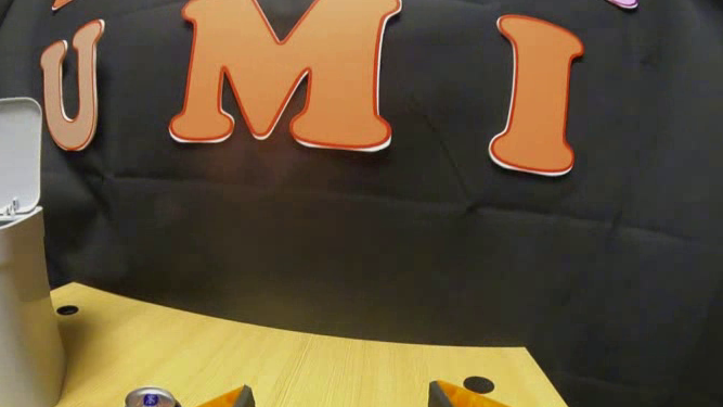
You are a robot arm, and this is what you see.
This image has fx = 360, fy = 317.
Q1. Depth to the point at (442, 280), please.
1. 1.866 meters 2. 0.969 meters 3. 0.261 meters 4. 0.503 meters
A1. 4

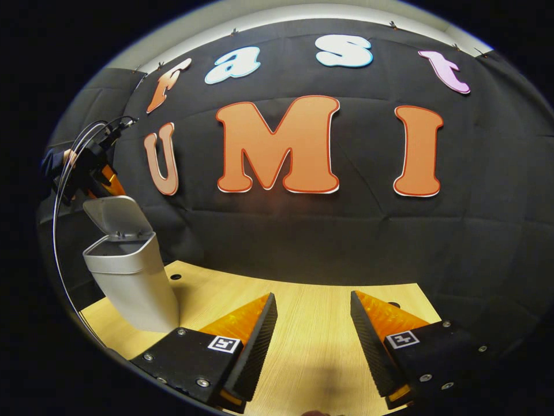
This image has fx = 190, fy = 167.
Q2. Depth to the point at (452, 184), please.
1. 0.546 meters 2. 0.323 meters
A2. 2

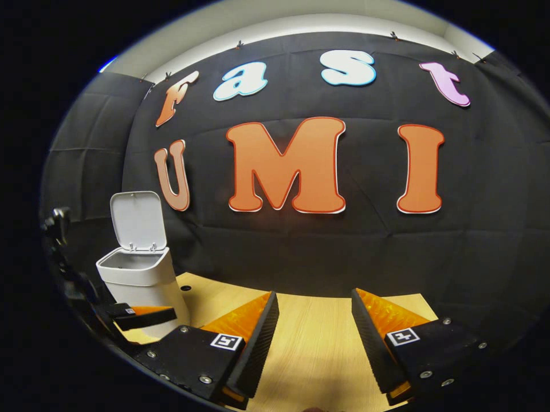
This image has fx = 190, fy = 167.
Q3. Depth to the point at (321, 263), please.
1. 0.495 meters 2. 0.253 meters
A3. 1

